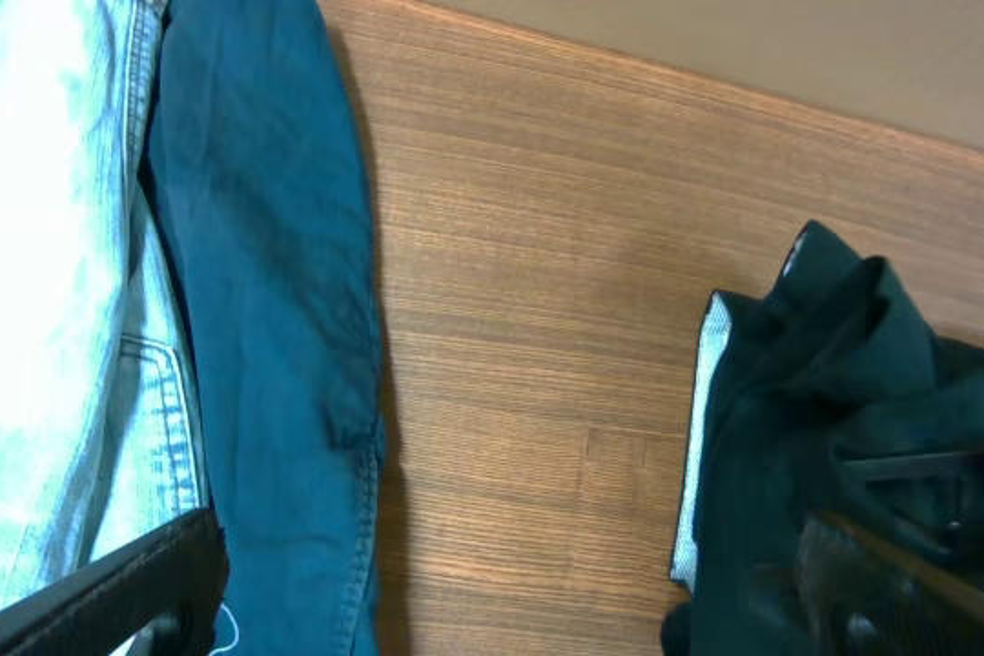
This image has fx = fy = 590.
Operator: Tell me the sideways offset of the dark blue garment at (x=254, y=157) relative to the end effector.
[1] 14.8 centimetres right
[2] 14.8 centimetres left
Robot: 2
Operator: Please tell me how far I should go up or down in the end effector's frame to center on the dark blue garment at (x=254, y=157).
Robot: 1.3 centimetres up
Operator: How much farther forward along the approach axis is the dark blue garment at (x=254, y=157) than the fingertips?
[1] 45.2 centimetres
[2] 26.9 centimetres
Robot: 2
